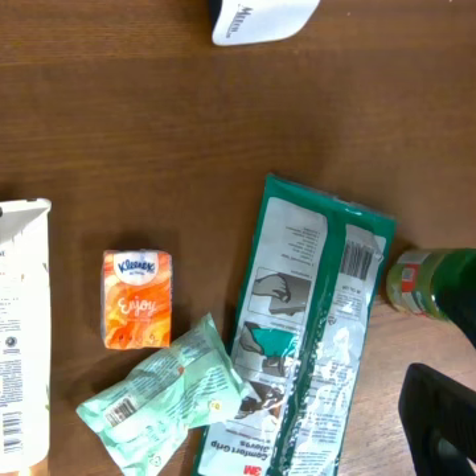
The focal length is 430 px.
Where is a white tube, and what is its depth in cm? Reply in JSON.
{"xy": [3, 229], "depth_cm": 31.1}
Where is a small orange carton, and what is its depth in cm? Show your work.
Pixel: (135, 270)
Opposite edges: (136, 251), (136, 348)
Size in the image = 348 - 251 = 97 px
Real size ≈ 7.5 cm
Depth = focal length × real size / size in the image = 430 × 7.5 / 97 = 33.2 cm
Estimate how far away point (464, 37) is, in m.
0.460
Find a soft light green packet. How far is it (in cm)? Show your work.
Pixel: (180, 394)
Opposite edges: (105, 448), (231, 359)
Size in the image = √((231 - 105)² + (448 - 359)²) = 154 px
Real size ≈ 11.9 cm
Depth = focal length × real size / size in the image = 430 × 11.9 / 154 = 33.2 cm
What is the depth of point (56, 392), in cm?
34.1
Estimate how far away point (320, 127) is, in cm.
41.1
